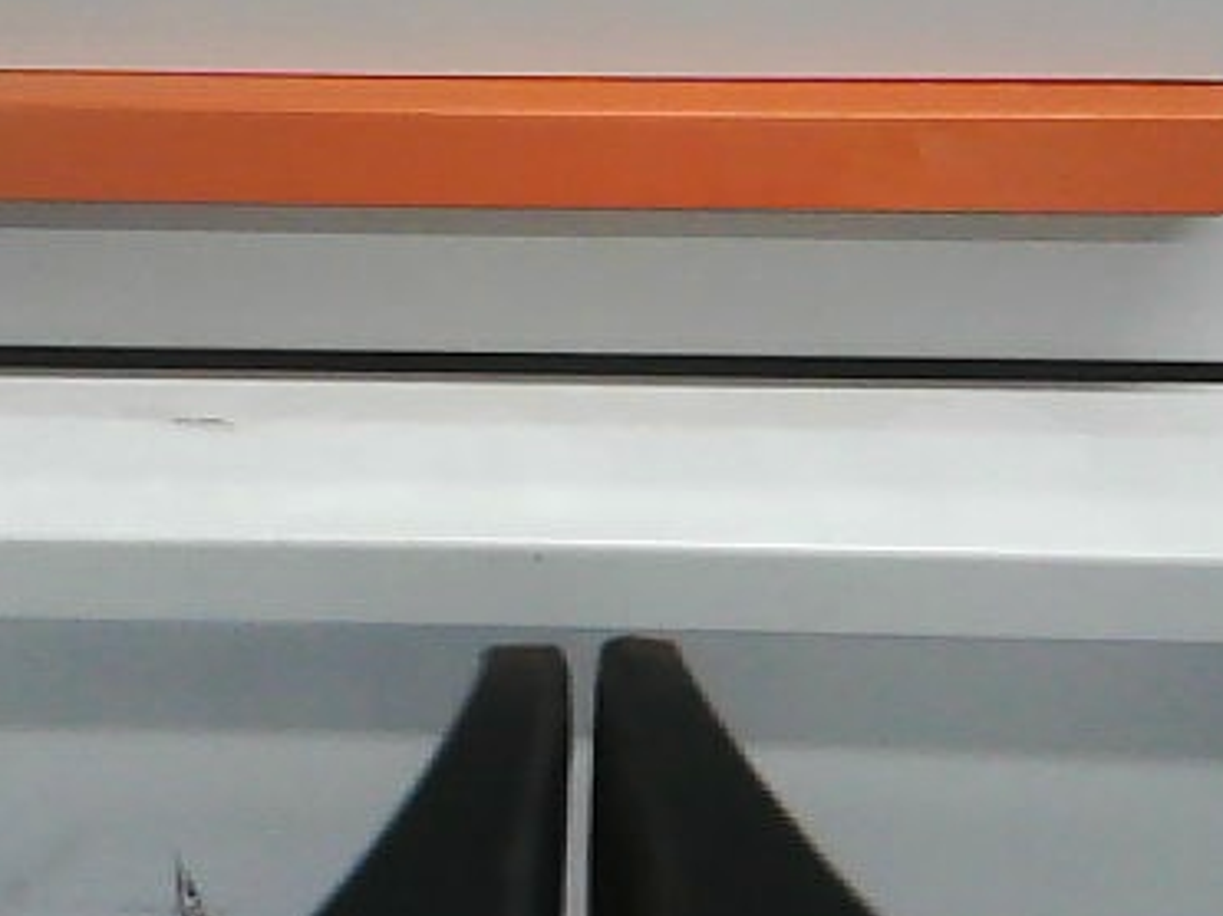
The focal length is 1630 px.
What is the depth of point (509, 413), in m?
0.365
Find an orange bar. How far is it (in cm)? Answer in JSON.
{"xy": [380, 140], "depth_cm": 34.3}
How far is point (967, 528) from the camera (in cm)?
33.4
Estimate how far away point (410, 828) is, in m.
0.091
